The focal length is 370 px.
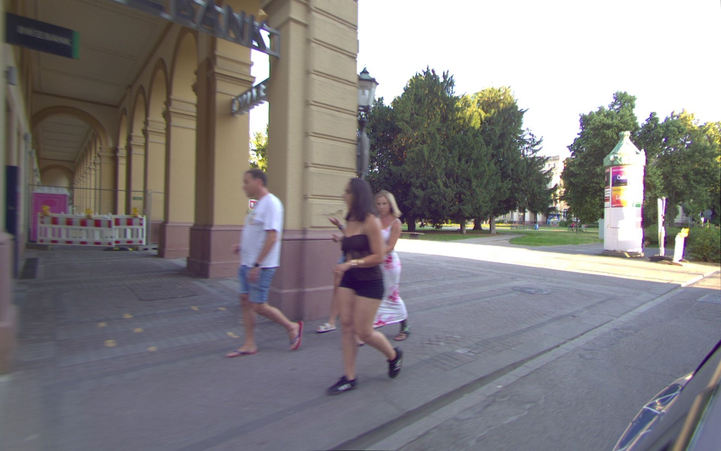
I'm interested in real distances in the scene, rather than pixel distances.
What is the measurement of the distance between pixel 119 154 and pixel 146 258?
11.5 meters

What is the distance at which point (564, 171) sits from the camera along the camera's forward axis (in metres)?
36.2

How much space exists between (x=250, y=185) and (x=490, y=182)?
2960 centimetres

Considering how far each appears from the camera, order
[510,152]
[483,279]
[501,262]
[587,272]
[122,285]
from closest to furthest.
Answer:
[122,285], [483,279], [587,272], [501,262], [510,152]

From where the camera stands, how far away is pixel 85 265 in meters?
8.70

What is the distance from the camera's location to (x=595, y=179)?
3402 centimetres

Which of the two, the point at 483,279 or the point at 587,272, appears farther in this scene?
the point at 587,272

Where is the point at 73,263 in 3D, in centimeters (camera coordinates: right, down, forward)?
(-674, 97, 889)

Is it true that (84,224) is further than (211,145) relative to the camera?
Yes

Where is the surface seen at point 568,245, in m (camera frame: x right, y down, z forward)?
(11.77, 1.27, 20.60)

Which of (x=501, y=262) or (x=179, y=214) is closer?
(x=179, y=214)

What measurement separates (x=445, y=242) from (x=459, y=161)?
1078 centimetres

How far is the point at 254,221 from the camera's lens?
360cm

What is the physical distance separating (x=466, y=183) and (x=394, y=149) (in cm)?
1473

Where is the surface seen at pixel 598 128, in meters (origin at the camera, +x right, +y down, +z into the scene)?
(21.56, -7.91, 33.04)

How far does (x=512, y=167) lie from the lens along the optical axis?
33.9m

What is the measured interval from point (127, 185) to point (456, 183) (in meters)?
23.1

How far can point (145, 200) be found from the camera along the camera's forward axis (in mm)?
13351

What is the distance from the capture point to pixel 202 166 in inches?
324

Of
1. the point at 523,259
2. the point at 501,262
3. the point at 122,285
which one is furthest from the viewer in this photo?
the point at 523,259

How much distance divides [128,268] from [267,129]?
562 centimetres

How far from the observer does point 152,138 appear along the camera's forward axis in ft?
43.9

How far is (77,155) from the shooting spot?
33.4 metres
